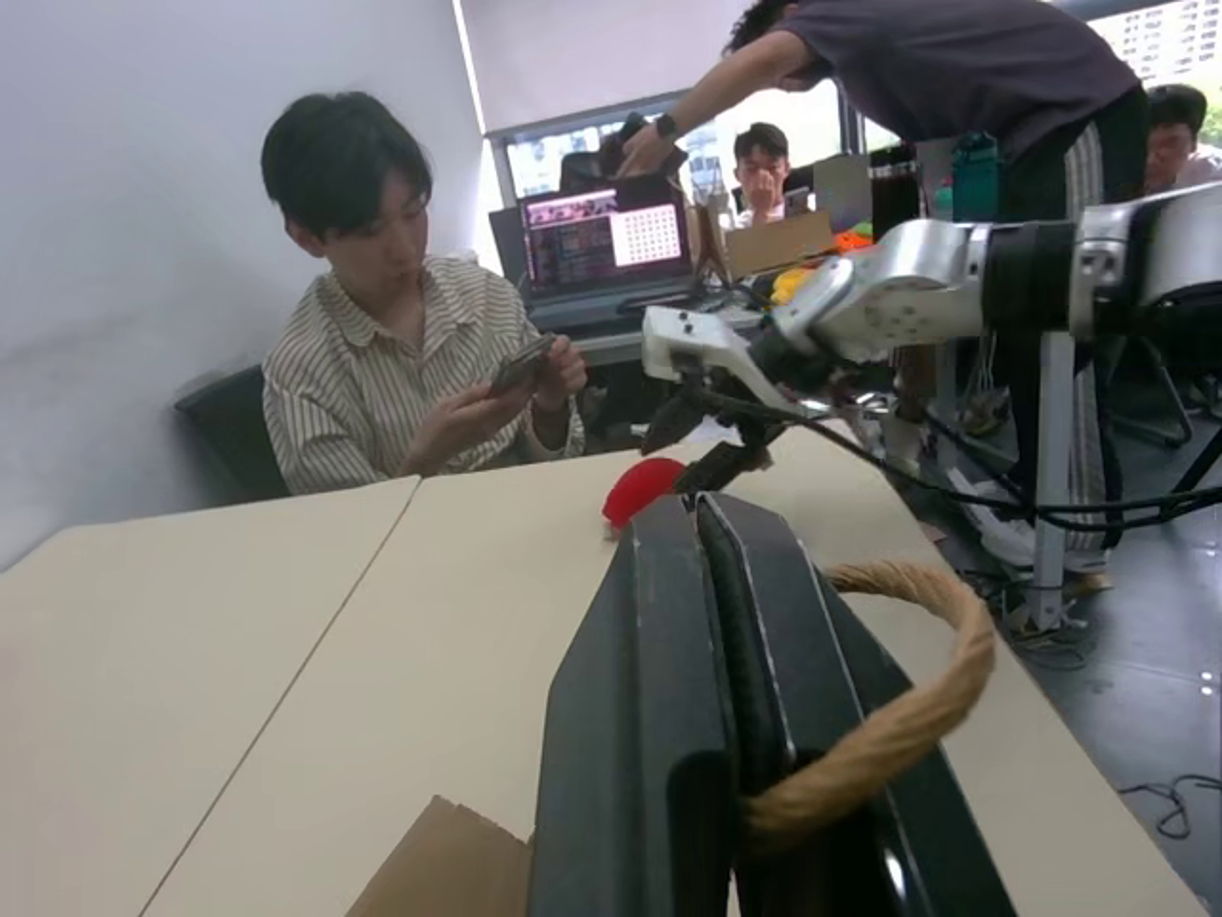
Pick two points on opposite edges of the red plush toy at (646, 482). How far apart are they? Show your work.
Real size ≈ 6.5 cm
Edge pixels: (603, 514), (676, 461)
Size in pixels = sqrt((676 - 603)^2 + (514 - 461)^2) = 90 px
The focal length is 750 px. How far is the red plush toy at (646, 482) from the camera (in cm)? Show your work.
Distance = focal length * real size / size in pixels = 750 * 6.5 / 90 = 54.2 cm
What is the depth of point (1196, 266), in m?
0.321
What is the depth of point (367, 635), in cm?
51.7
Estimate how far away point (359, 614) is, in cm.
54.6
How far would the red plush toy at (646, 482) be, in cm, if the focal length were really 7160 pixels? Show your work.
Distance = focal length * real size / size in pixels = 7160 * 6.5 / 90 = 517.1 cm
